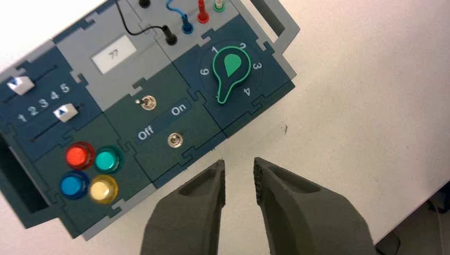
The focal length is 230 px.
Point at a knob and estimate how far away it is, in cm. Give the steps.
Position in the image: (232, 70)
Endpoints: (215, 75), (248, 75)
Span in pixels = 248 - 215 = 33 px
Real span ~ 3.6 cm
Depth = focal length * real span / span in pixels = 230 * 3.6 / 33 = 25.1 cm
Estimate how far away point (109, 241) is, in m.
0.340
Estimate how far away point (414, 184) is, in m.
0.348
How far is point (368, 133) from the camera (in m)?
0.352
